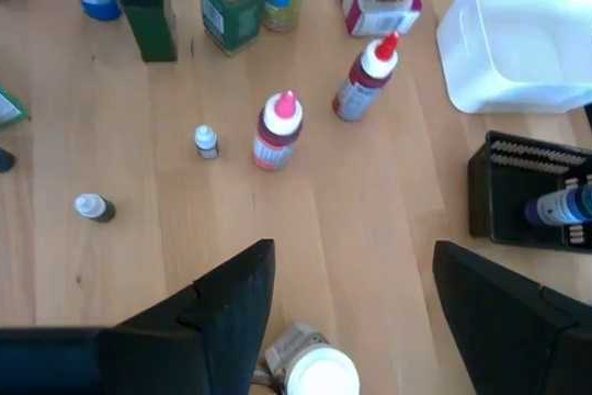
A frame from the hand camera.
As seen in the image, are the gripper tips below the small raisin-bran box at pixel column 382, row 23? Yes.
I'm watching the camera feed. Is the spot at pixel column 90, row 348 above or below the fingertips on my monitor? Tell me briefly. In the photo, the spot at pixel column 90, row 348 is below the fingertips.
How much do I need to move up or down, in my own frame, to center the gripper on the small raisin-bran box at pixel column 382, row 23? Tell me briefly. 9.5 cm up.
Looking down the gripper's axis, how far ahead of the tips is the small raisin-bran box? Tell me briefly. Close to 33.3 cm.
